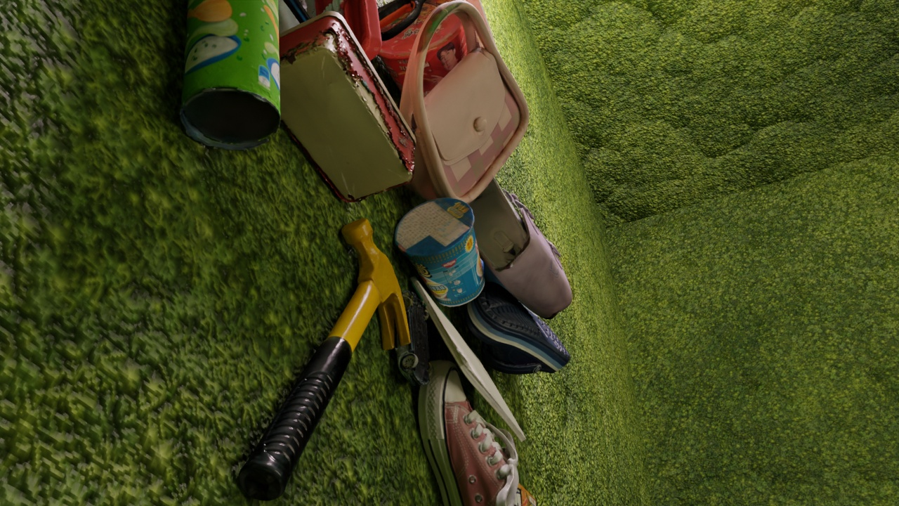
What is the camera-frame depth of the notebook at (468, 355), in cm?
79.0
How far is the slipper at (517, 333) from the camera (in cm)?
95.0
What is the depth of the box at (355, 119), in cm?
60.4
